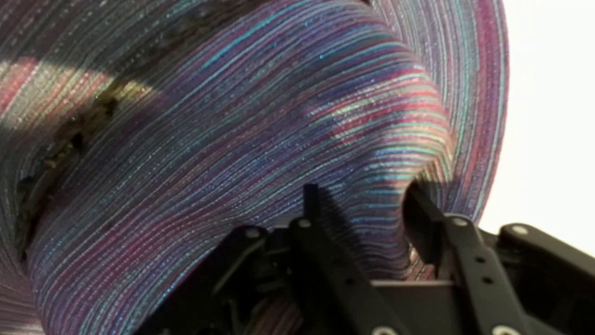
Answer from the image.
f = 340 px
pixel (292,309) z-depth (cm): 10.5
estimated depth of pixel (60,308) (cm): 14.8
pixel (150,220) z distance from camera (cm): 14.4
